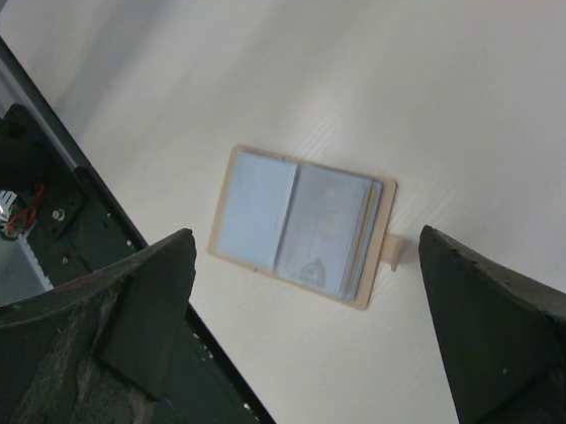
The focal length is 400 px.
(1) Assuming the lens faces north, is the black rail near <116, 232> east or west of the grey credit card near <328, 234>?
Solution: west
(2) Is the black rail near <116, 232> closer to the image's right edge than to its left edge?
Solution: no
